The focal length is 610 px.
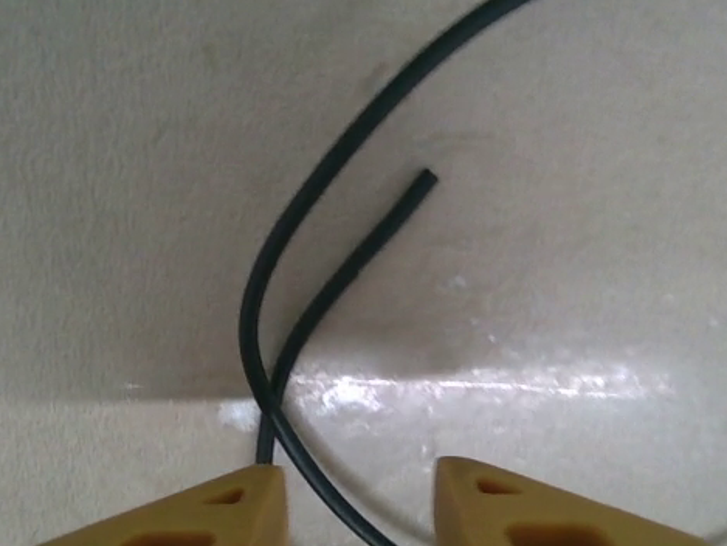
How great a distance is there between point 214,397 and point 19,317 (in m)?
0.036

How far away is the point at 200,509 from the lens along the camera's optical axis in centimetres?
7.6

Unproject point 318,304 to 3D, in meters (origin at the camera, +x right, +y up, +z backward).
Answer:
(-0.008, -0.005, -0.104)

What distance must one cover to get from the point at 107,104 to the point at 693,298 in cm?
10.5

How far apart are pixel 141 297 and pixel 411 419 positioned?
2.12 inches

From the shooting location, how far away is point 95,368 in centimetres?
10.6

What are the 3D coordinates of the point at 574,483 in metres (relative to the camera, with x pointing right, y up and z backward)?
(0.042, -0.042, -0.122)

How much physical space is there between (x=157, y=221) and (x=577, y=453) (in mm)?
90

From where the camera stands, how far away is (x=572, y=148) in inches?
3.90

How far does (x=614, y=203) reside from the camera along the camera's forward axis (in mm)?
103

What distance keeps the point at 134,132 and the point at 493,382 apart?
0.076 metres

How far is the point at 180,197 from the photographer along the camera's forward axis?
0.320 ft

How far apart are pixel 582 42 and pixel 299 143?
0.153 ft

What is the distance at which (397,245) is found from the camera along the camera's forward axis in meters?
0.103

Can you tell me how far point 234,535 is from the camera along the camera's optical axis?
69mm

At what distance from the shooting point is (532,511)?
7.4cm

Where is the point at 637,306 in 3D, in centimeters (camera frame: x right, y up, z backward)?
(4.9, -0.6, -11.0)

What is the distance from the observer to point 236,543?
6.8 cm
